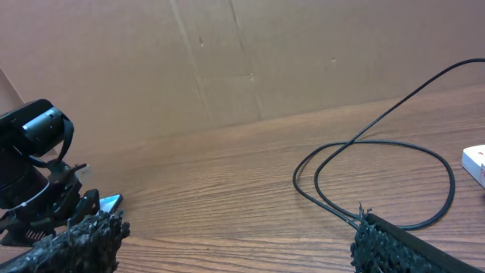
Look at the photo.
> Which way is the white adapter from the gripper, left or right?
Right
> In gripper-forward terms, how far away is the white adapter from the tips?
~19.3 cm
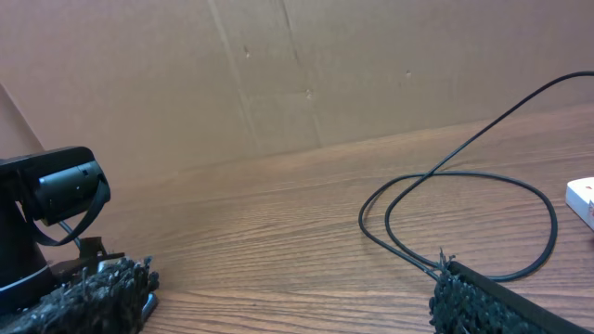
> Which way is the white adapter from the gripper, left or right?
Right
> In gripper-forward terms, how far away is the white adapter from the tips?
~19.3 cm
